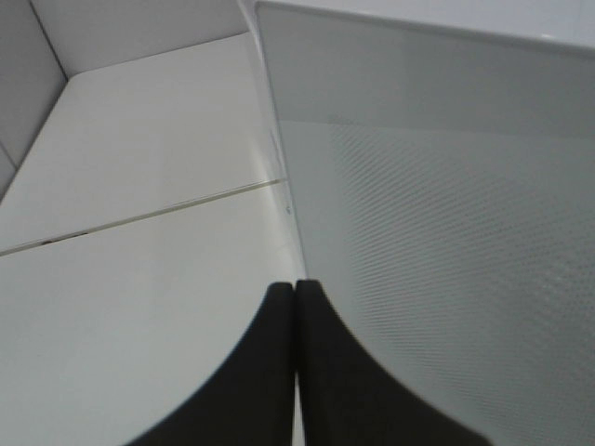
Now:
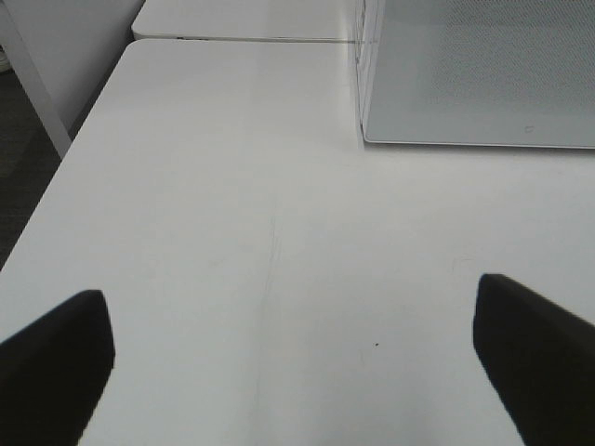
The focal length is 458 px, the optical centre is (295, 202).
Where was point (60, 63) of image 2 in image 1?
out of view
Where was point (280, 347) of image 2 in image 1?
out of view
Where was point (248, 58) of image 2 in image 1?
[145, 244]
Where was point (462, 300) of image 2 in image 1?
out of view
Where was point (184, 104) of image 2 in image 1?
[55, 353]
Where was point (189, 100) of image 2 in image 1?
[62, 344]
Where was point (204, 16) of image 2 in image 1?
[81, 200]
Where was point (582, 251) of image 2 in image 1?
out of view
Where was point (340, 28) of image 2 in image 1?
[256, 167]
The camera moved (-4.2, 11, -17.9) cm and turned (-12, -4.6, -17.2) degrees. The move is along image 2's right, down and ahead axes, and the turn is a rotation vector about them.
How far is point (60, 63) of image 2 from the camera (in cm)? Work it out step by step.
Same point in image 1: out of view, so can't triangulate
Estimated depth ≈ 56.9 cm
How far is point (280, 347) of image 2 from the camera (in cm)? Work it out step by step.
Same point in image 1: out of view, so can't triangulate
Estimated depth ≈ 37.3 cm
